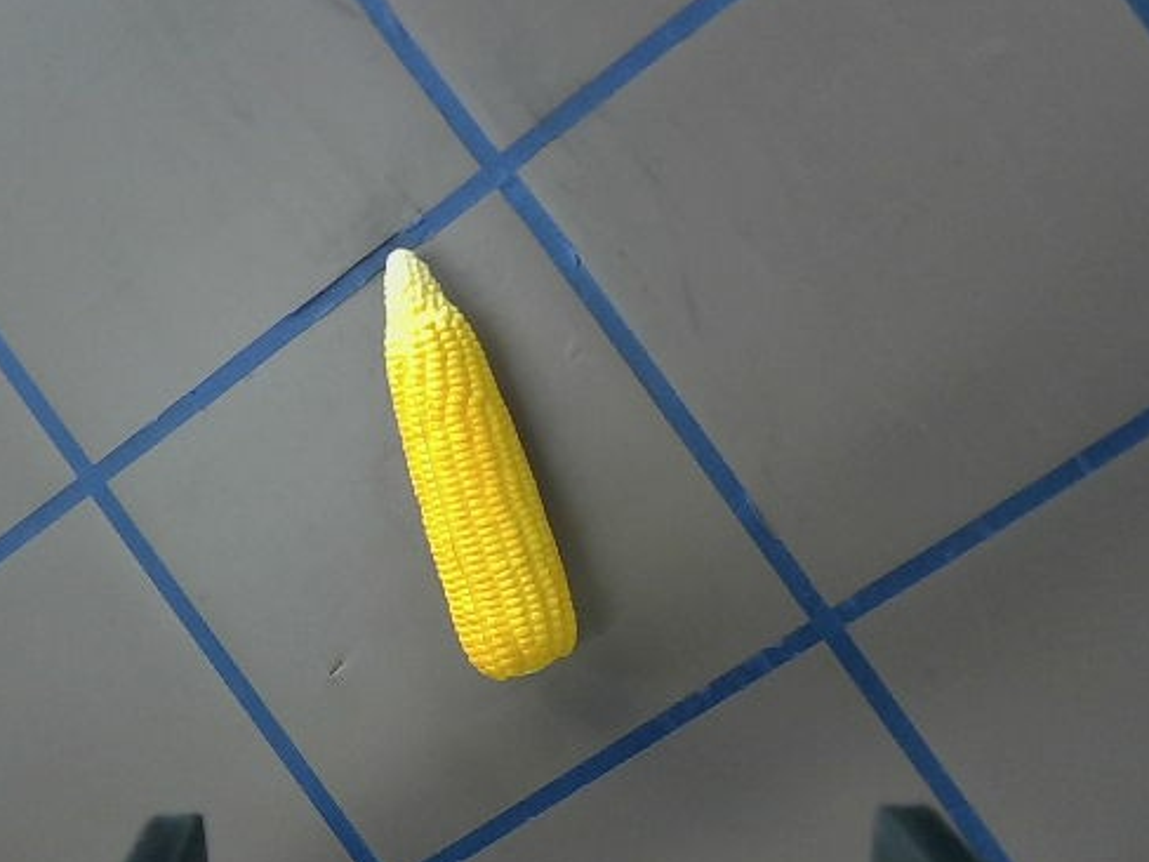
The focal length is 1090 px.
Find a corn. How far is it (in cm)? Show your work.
Location: (495, 549)
Edge pixels: (401, 251), (532, 672)
Size in pixels = sqrt((532 - 401)**2 + (672 - 251)**2) = 441 px
Actual size ~ 18.3 cm
Distance from the camera = focal length * actual size / size in pixels = 1090 * 18.3 / 441 = 45.2 cm
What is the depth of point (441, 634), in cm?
49.8
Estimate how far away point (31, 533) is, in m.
0.523
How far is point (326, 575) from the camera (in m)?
0.503
